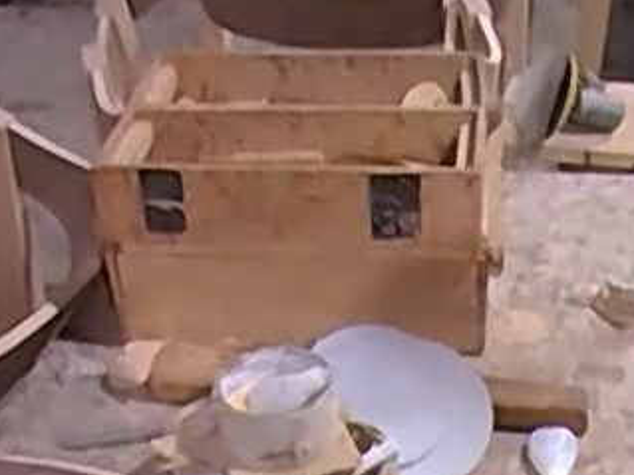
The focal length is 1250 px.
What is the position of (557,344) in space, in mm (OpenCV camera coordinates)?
(206, 92, 1076)

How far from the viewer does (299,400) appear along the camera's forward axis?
88.1 centimetres

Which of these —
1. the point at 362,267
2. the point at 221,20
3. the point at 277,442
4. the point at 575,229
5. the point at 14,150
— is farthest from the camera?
the point at 221,20

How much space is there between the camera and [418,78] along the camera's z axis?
1.233 metres

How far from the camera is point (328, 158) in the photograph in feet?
3.558

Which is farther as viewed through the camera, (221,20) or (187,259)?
(221,20)

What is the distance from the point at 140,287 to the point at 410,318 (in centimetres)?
23.9

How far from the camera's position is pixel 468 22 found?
166.0cm

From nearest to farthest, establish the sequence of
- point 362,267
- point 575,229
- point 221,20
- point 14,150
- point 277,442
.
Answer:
1. point 277,442
2. point 362,267
3. point 575,229
4. point 14,150
5. point 221,20

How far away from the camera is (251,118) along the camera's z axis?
113.4 centimetres

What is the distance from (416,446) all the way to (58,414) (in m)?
0.306

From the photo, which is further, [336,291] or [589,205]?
[589,205]

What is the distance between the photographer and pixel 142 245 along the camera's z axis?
3.475ft

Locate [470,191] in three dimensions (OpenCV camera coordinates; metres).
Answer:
(0.122, -0.037, 1.000)

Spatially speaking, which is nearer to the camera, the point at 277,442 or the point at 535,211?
the point at 277,442

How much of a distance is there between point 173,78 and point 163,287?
24.0cm

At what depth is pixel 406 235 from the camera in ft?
3.318

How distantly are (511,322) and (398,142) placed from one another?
0.188 metres

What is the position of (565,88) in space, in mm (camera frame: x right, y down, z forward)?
(315, -189, 1584)

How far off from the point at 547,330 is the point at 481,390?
0.137 metres

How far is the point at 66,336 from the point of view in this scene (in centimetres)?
113.7

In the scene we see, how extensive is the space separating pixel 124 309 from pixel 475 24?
0.749m

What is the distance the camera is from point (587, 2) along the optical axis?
2600 millimetres
